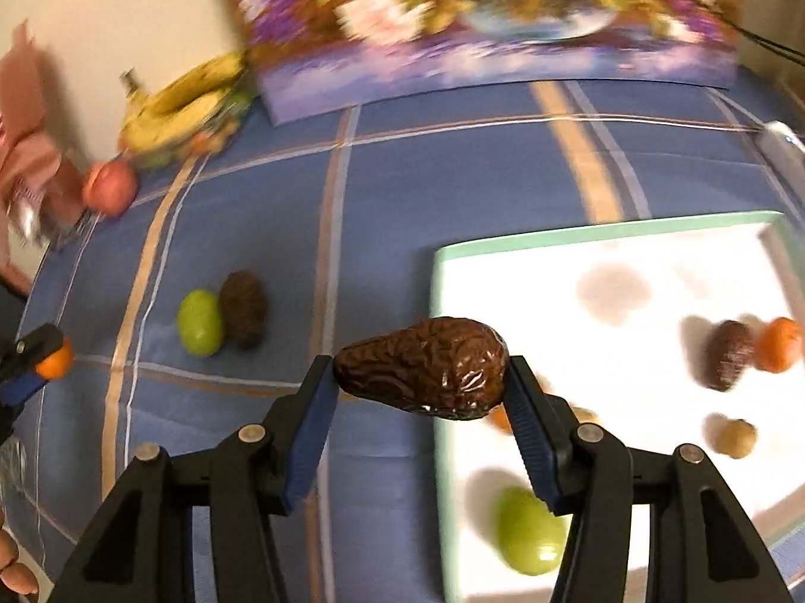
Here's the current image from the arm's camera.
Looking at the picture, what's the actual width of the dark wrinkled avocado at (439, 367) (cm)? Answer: About 2.9 cm
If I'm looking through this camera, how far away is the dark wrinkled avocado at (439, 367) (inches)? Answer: About 4.0 in
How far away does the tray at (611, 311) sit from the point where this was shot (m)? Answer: About 0.211 m
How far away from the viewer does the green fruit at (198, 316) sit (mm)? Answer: About 233 mm
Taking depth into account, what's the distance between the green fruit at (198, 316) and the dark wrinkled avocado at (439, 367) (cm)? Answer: About 21.3 cm
